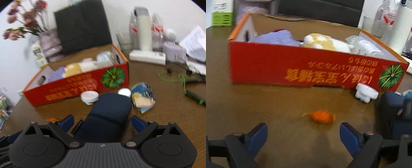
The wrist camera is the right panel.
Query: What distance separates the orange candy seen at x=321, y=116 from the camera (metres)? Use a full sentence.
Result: The orange candy seen at x=321, y=116 has a depth from the camera of 0.211 m.
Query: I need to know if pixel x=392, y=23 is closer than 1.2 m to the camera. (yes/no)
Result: Yes.
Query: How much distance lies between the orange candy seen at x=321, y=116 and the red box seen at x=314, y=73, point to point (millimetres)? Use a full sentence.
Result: The red box seen at x=314, y=73 lies at a distance from the orange candy seen at x=321, y=116 of about 77 mm.
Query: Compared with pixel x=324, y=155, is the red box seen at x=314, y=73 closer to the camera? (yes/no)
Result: No.
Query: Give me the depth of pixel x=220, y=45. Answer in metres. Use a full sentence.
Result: Looking through the camera, pixel x=220, y=45 is about 0.360 m away.
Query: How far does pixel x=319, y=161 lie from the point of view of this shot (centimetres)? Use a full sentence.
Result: From the lens, pixel x=319, y=161 is about 16.6 cm away.
